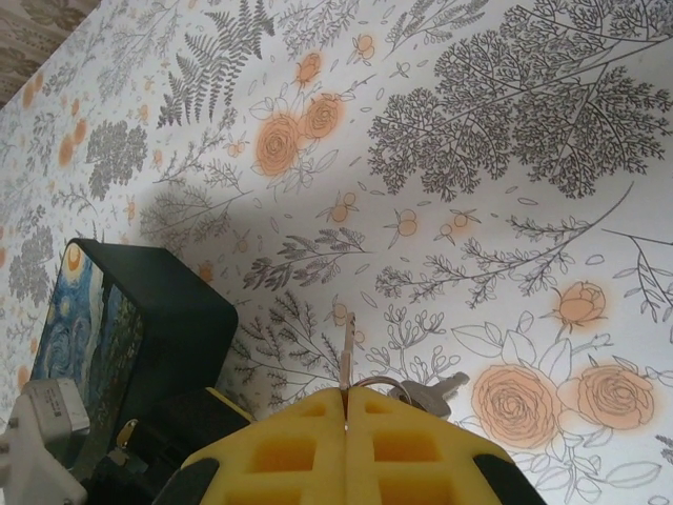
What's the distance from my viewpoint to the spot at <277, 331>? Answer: Roughly 0.281 meters
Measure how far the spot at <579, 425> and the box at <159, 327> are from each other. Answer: Roughly 0.228 meters
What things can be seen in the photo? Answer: keys on a ring, dark box with a painted side, white plug-like object, black object, floral-patterned surface
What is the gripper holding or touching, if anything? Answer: a key on a ring
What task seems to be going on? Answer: picking up or moving some keys
